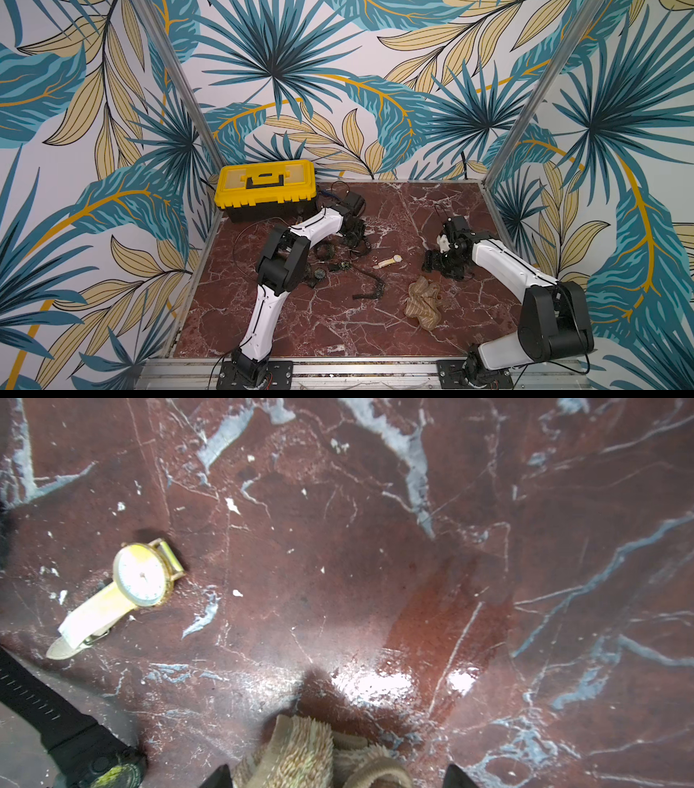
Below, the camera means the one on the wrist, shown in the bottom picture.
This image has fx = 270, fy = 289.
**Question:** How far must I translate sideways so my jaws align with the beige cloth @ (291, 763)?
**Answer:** 0.8 inches to the left

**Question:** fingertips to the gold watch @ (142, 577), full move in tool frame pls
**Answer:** 4.0 inches to the left, 1.8 inches up, 2.8 inches forward

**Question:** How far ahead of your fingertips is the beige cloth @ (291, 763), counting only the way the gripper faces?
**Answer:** 0.9 inches

